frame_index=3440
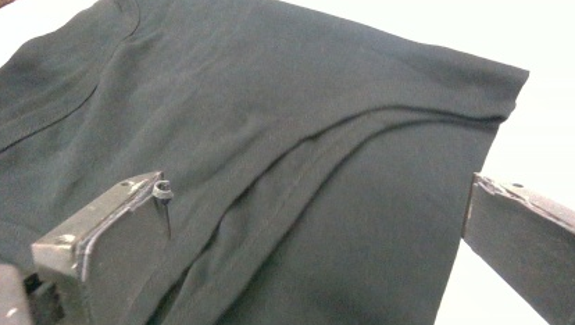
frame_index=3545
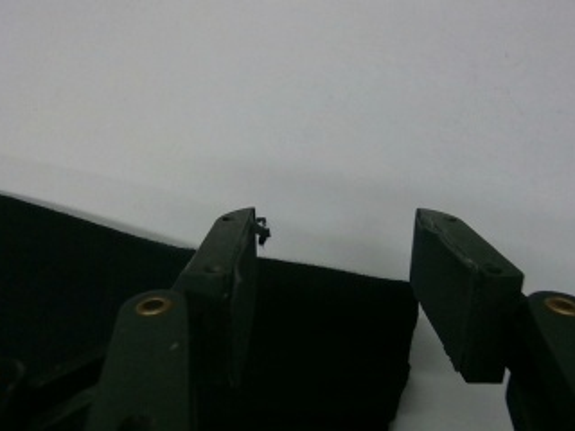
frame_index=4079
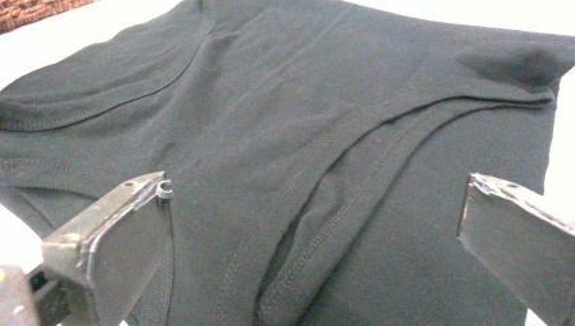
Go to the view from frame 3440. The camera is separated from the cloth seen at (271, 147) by 18cm.
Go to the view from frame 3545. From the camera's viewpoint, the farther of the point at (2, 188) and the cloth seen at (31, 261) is the point at (2, 188).
